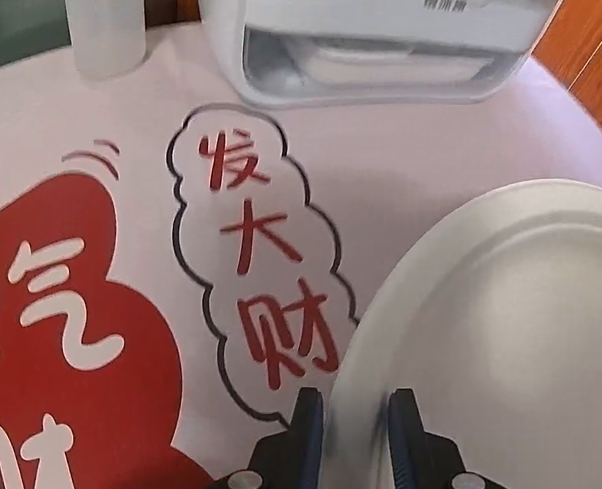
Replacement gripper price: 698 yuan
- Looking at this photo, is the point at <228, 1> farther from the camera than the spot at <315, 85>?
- No
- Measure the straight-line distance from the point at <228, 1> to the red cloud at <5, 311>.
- 0.212m
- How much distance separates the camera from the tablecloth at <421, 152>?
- 0.293m
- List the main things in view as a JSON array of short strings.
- ["white plate", "white plastic object with an opening", "white cylindrical object", "printed tablecloth", "black gripper fingers"]
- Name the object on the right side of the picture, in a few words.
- a round white plate
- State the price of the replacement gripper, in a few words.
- 698 yuan
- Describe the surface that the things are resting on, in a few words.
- a table with a pale pink printed cloth
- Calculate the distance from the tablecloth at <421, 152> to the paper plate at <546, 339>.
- 0.176m
